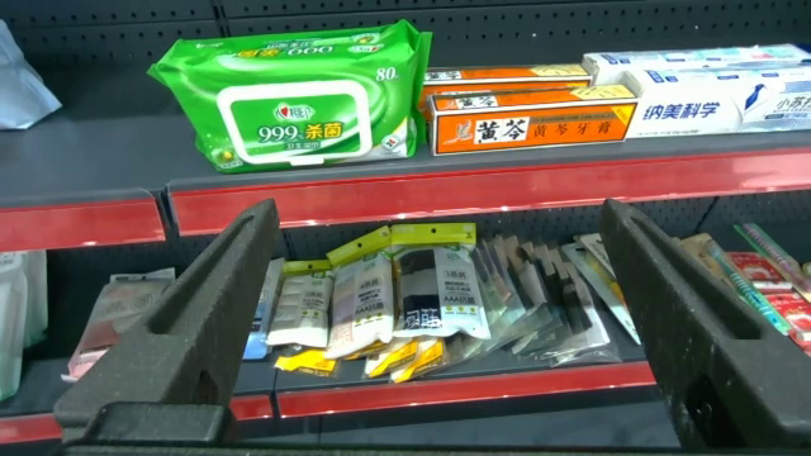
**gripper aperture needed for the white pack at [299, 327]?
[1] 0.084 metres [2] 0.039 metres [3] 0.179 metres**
1

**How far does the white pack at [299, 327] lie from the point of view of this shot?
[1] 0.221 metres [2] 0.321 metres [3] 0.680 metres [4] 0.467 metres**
3

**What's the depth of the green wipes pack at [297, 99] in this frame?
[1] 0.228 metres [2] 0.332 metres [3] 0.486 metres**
2

